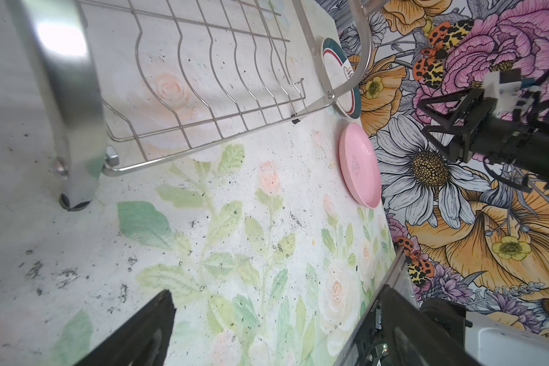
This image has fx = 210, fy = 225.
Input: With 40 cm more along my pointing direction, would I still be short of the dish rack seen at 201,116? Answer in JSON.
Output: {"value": false}
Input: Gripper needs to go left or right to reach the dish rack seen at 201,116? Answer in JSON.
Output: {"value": "left"}
